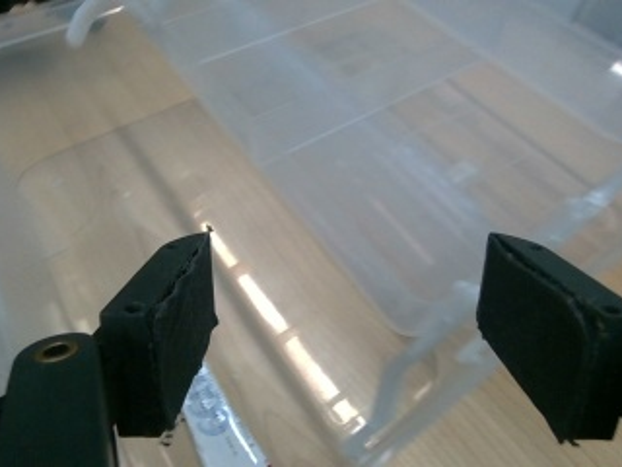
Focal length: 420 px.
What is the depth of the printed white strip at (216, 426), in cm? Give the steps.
Actual size ~ 2.4 cm
Edges: (194, 441), (235, 415)
Size in the image = sqrt((235 - 194)**2 + (441 - 415)**2) = 49 px
Distance = focal length * actual size / size in the image = 420 * 2.4 / 49 = 20.6 cm
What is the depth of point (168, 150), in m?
0.339
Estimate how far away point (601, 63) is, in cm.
42.0
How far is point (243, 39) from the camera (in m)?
0.428
